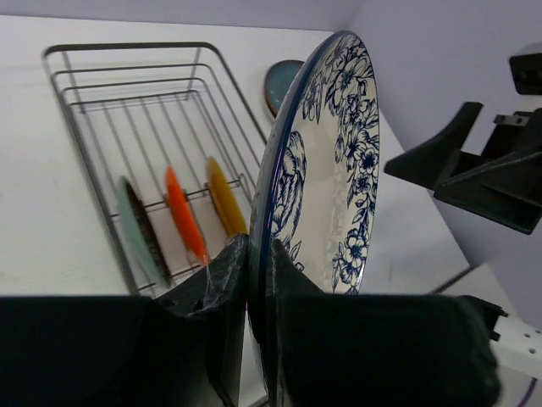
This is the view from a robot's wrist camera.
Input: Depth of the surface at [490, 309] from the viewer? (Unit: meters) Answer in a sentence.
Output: The surface at [490, 309] appears at a camera distance of 0.491 m.
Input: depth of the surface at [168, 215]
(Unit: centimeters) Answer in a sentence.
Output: The distance from the camera to the surface at [168, 215] is 50.6 cm.
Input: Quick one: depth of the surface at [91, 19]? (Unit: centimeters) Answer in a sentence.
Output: The surface at [91, 19] lies at roughly 60.3 cm from the camera.
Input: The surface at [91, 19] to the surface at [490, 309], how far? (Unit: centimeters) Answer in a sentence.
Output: The estimated distance from the surface at [490, 309] to the surface at [91, 19] is 83.0 cm.
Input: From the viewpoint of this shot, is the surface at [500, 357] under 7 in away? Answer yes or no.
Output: No.
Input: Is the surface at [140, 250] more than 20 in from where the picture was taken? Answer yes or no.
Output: No.
